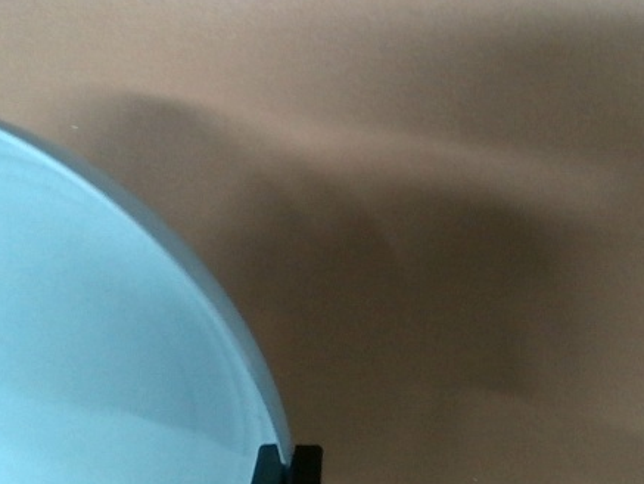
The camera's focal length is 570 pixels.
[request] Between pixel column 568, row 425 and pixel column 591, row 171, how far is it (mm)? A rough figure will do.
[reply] ~87 millimeters
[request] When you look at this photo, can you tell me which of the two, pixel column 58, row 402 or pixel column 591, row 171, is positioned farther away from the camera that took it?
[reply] Pixel column 58, row 402
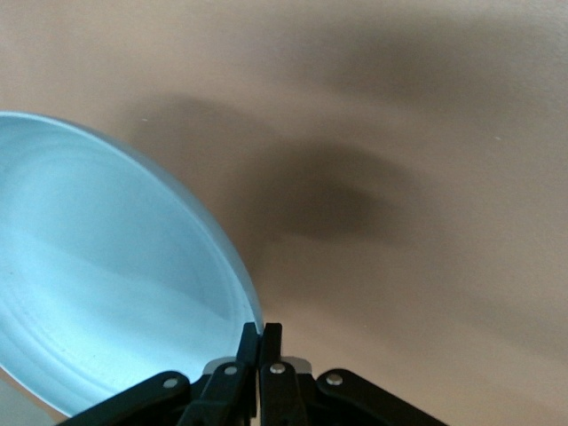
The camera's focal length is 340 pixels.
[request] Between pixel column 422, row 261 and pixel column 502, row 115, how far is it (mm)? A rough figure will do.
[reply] ~97 millimeters
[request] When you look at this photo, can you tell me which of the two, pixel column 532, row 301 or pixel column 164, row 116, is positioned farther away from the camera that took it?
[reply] Pixel column 164, row 116
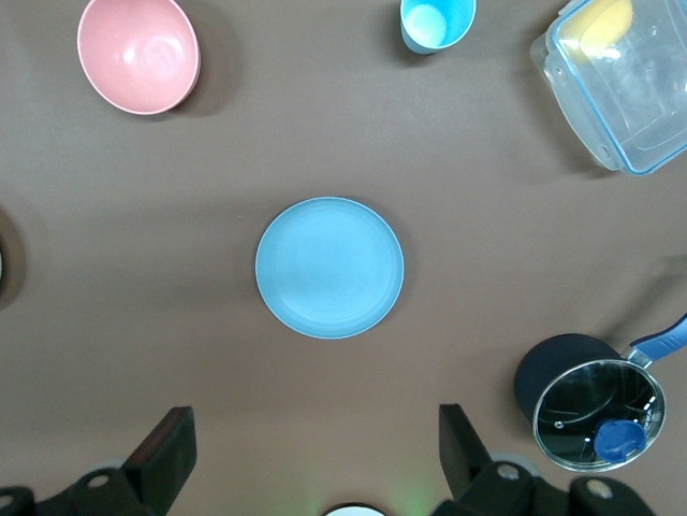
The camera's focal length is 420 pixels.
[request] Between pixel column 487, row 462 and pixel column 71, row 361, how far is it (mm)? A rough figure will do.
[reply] ~702 millimeters
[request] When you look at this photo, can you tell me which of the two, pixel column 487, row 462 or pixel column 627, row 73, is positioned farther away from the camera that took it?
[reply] Pixel column 627, row 73
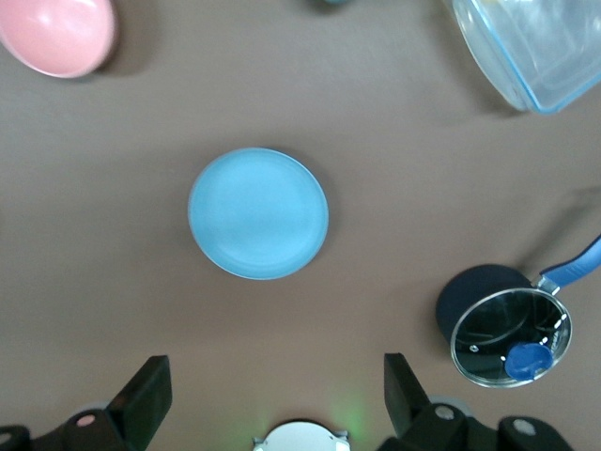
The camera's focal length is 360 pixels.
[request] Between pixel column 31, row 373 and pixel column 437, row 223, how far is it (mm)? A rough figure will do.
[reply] ~760 millimeters
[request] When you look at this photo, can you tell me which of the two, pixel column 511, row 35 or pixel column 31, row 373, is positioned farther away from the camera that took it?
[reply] Pixel column 31, row 373
